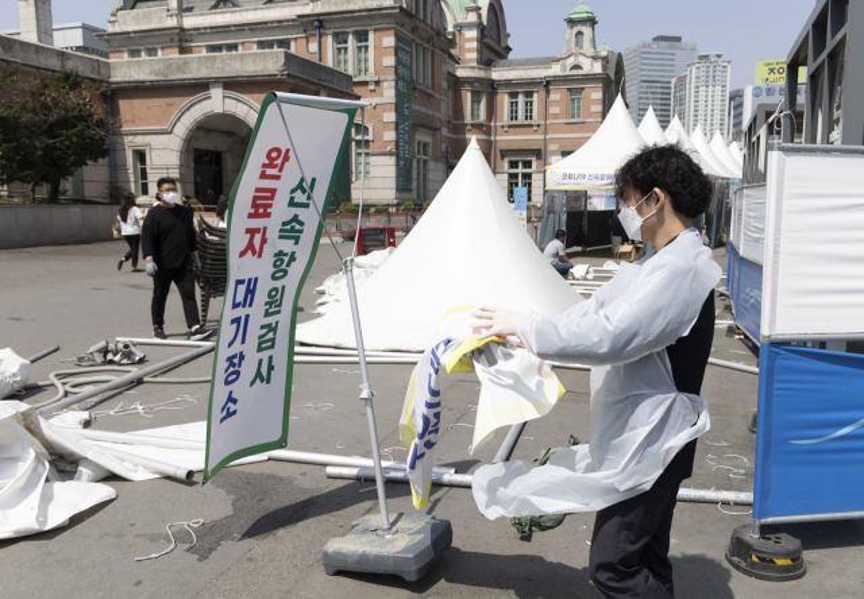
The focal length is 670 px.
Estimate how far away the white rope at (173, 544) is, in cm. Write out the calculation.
Edge pixels: (135, 560), (203, 520)
Real size ≈ 41.3 cm
Size in pixels = √((203 - 135)² + (560 - 520)²) = 79 px
Distance = focal length · real size / size in pixels = 670 · 41.3 / 79 = 350.3 cm
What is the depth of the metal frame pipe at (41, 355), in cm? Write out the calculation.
Edge pixels: (28, 361), (59, 346)
Real size ≈ 37.4 cm
Size in pixels = √((59 - 28)² + (361 - 346)²) = 34 px
Distance = focal length · real size / size in pixels = 670 · 37.4 / 34 = 737.0 cm
